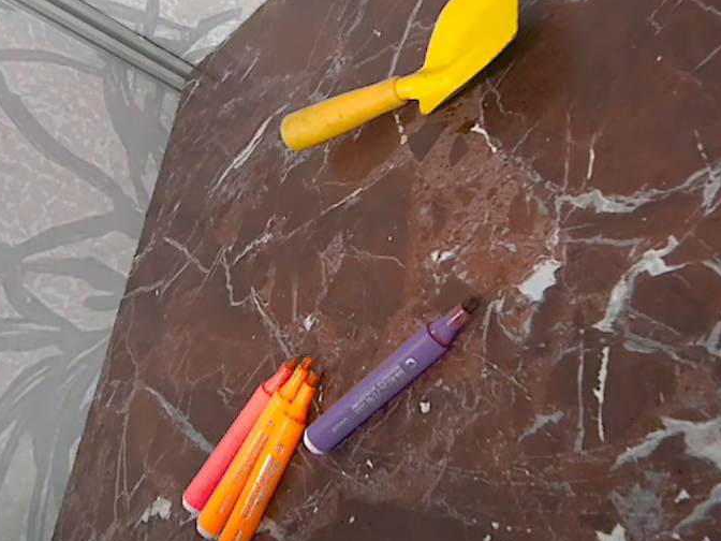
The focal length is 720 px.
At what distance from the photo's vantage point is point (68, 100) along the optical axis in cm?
82.4

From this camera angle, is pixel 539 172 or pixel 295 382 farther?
pixel 295 382

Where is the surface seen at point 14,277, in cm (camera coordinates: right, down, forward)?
(-37.8, 0.6, 75.6)

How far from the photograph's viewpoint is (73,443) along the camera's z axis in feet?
2.528

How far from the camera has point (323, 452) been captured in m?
0.392

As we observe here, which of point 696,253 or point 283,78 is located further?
point 283,78

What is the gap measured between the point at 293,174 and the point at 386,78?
0.107 metres

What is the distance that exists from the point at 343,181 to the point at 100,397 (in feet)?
1.243

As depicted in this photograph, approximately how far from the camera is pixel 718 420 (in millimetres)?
250

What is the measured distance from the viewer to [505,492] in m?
0.304

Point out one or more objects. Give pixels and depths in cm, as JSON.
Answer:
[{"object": "purple pen", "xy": [379, 386], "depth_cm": 36.6}]

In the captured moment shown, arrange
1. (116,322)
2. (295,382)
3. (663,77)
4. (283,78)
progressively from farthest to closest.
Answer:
(116,322)
(283,78)
(295,382)
(663,77)

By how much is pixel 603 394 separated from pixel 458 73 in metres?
0.185

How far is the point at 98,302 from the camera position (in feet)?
2.661

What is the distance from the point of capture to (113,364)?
716 millimetres

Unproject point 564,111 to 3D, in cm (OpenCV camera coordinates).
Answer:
(9.3, -7.1, 34.3)

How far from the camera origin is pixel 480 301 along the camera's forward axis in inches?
13.67

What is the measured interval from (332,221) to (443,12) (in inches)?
5.59
